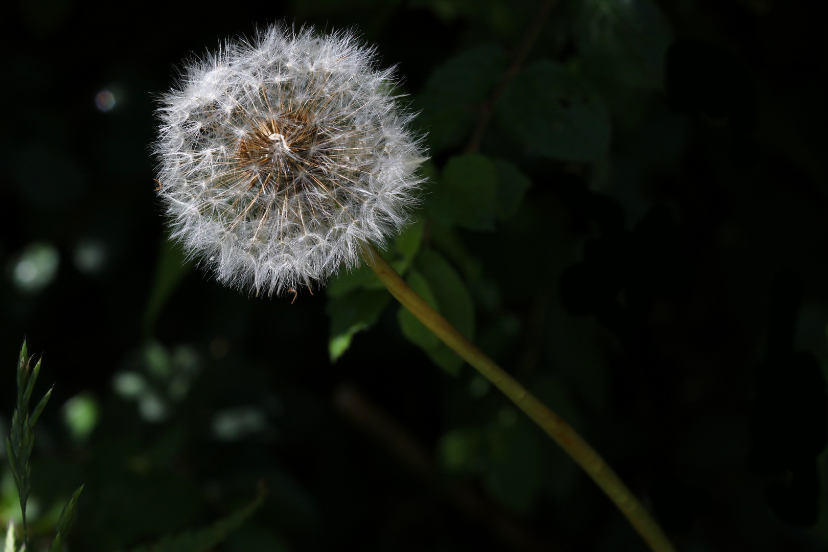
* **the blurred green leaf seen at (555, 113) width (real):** 0.9 inches
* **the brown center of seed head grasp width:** 0.6 inches
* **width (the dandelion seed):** 1.8 inches
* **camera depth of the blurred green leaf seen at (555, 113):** 7.0 inches
